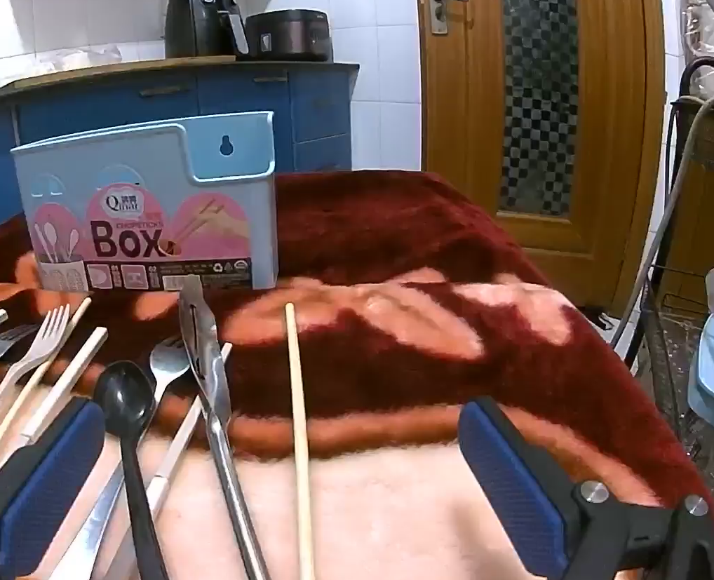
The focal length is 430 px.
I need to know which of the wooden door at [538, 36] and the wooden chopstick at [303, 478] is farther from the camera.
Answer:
The wooden door
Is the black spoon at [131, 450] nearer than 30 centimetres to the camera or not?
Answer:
Yes
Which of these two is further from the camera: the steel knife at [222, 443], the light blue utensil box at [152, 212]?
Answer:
The light blue utensil box
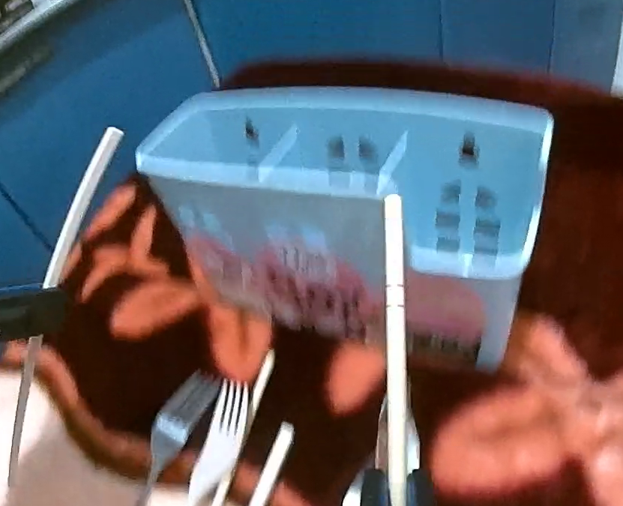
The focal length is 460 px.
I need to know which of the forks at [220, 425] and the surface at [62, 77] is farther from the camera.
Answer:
The surface at [62, 77]
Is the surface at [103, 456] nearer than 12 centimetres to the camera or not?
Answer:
No
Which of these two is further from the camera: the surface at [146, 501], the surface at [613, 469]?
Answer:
The surface at [146, 501]
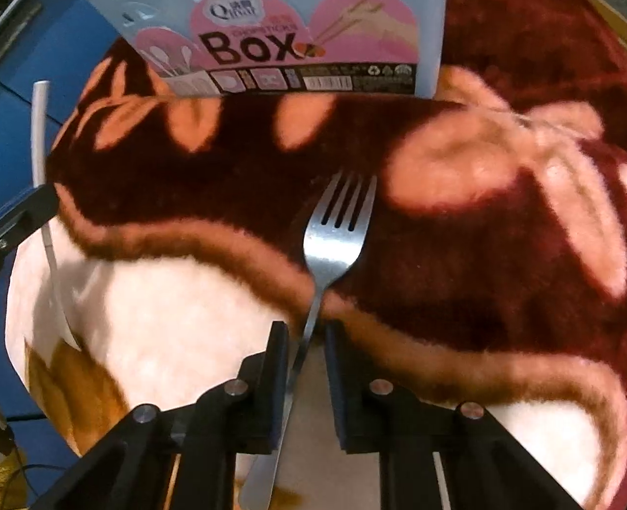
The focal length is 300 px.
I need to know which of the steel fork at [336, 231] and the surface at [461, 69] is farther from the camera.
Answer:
The surface at [461, 69]
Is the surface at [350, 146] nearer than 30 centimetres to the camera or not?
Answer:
Yes
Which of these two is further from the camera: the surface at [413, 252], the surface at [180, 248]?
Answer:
The surface at [180, 248]
